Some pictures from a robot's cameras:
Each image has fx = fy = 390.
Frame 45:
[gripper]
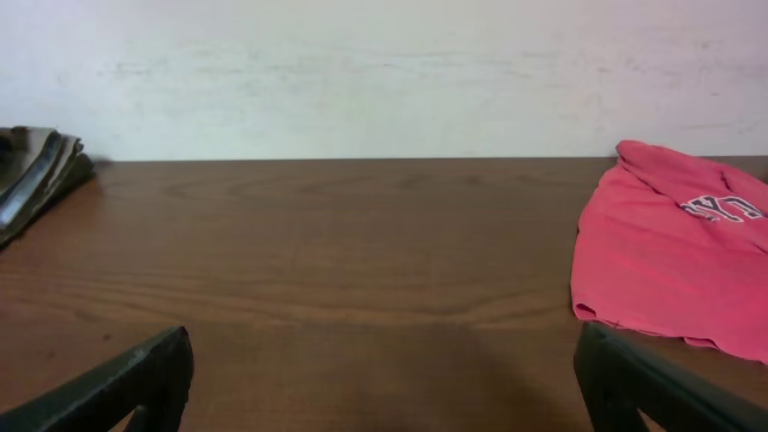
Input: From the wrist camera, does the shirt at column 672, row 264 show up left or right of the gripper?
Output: right
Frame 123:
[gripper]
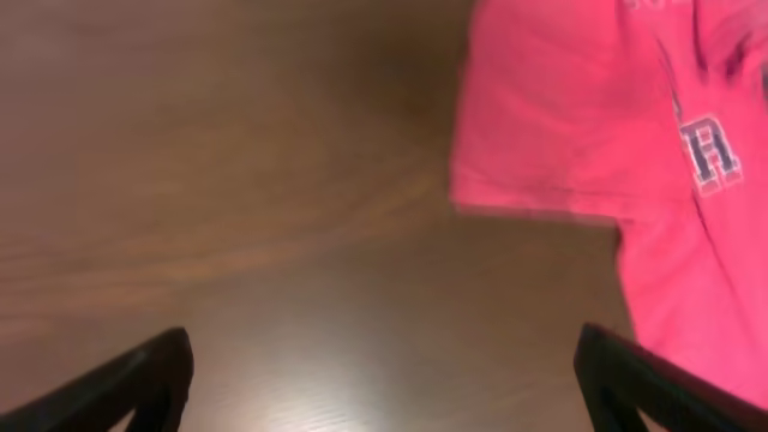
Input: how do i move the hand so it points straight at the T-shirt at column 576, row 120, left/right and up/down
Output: right: 0.164 m, up: 0.007 m
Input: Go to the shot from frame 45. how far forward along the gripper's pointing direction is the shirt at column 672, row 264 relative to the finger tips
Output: approximately 0.247 m
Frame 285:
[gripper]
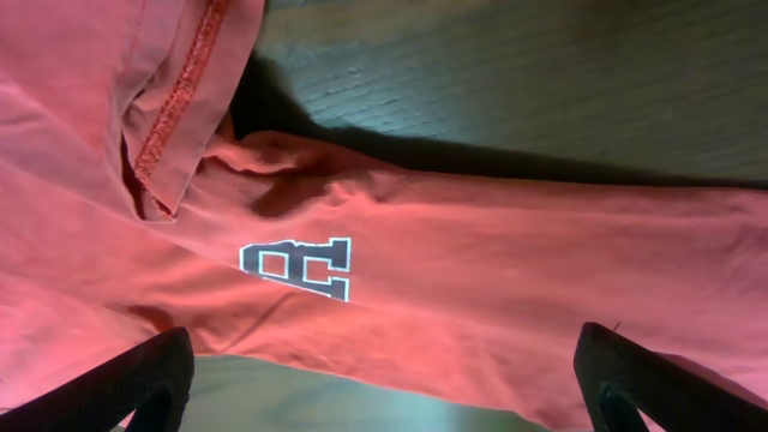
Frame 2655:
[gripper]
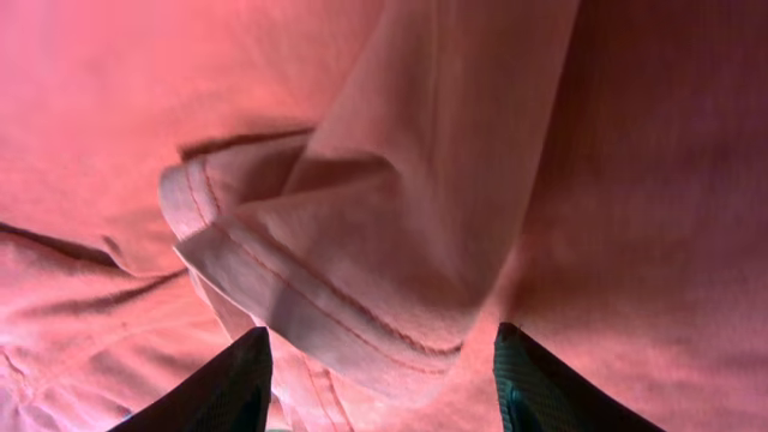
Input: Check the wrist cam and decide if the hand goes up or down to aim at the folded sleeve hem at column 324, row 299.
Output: up
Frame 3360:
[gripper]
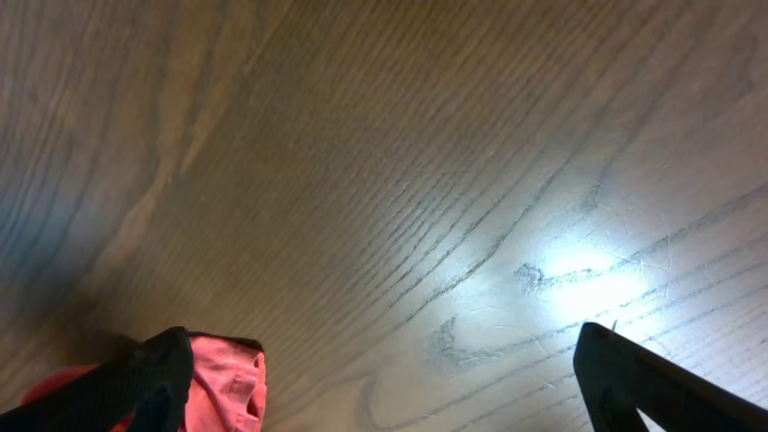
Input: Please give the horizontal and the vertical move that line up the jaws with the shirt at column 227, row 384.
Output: left: 0.116 m, down: 0.166 m
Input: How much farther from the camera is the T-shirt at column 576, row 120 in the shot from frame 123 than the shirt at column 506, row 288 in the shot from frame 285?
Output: 0.130 m
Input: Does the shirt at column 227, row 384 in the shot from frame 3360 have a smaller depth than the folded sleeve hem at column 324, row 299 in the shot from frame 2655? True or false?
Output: false
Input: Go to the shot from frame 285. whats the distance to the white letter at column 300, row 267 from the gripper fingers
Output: approximately 0.096 m
